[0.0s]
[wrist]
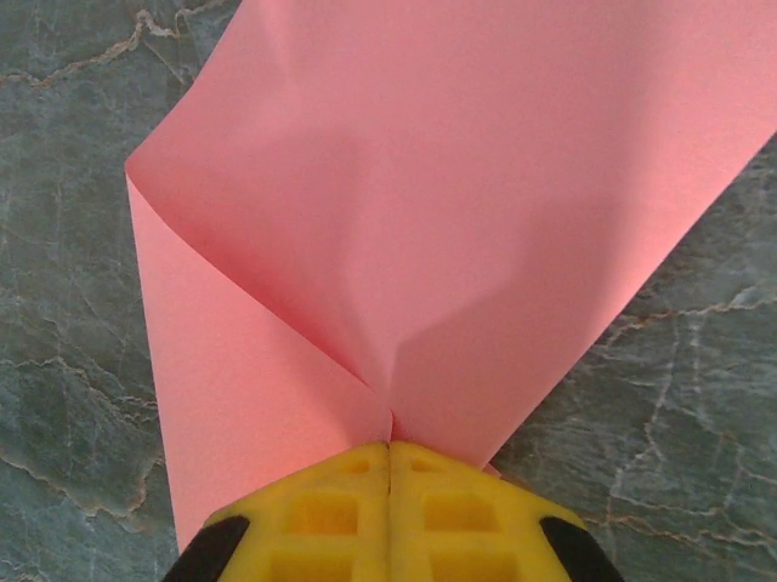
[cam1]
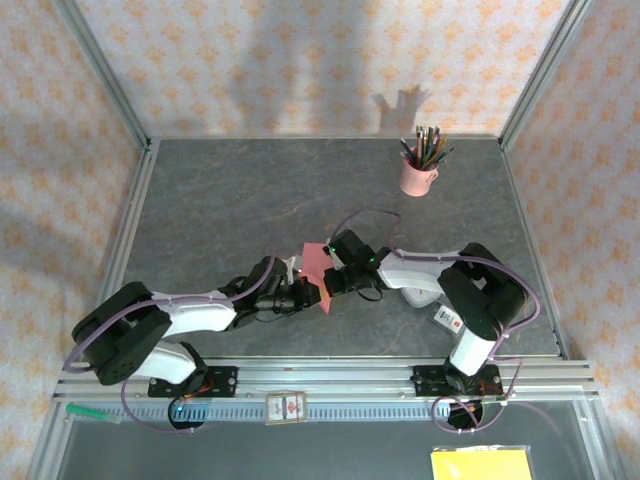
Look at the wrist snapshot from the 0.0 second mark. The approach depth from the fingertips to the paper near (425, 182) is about 18 mm.
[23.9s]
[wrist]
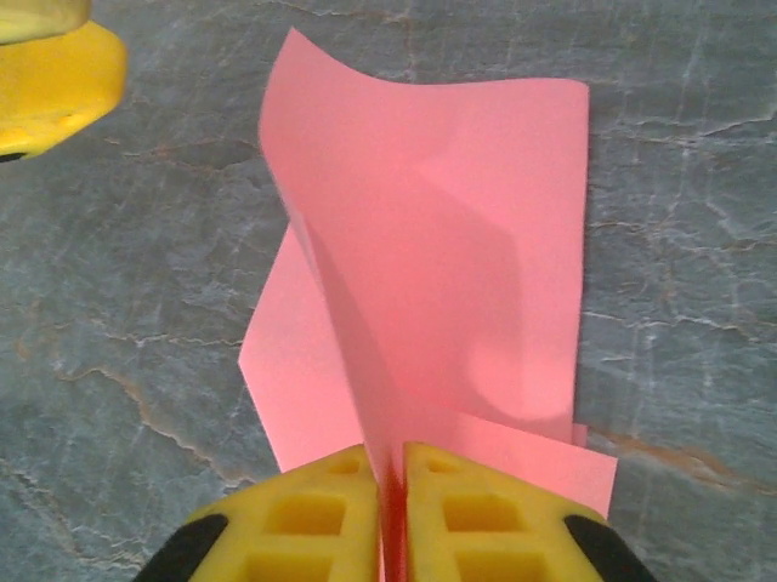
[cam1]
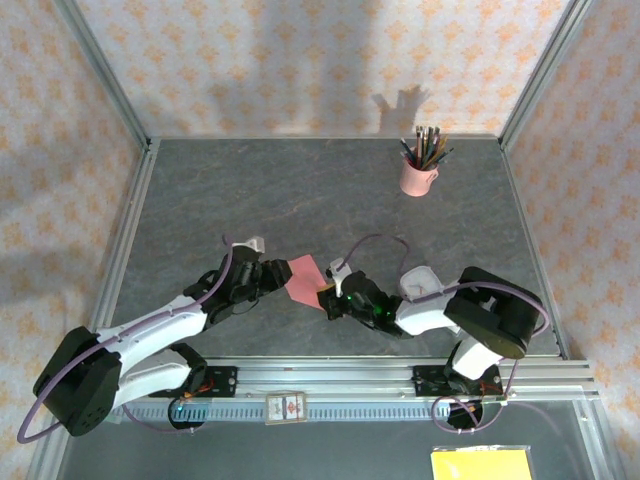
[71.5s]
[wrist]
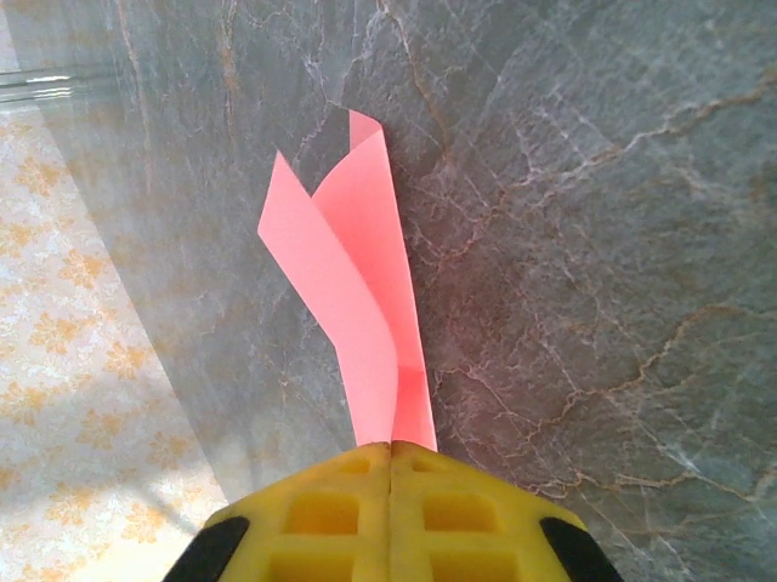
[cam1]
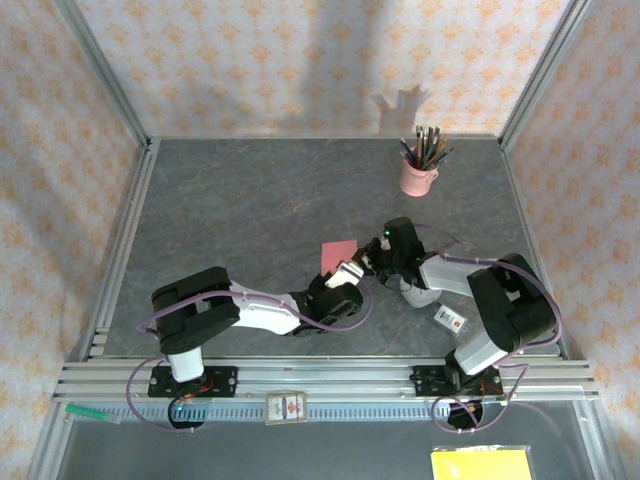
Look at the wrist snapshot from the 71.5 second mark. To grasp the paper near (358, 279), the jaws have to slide left.
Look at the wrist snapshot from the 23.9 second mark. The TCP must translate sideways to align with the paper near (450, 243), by 16 mm to the right.
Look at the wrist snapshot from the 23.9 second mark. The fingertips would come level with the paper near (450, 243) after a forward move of 60 mm.
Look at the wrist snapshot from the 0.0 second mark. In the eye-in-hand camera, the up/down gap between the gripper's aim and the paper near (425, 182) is 52 mm up.
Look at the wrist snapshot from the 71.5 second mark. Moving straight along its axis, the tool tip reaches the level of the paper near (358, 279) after 53 mm.
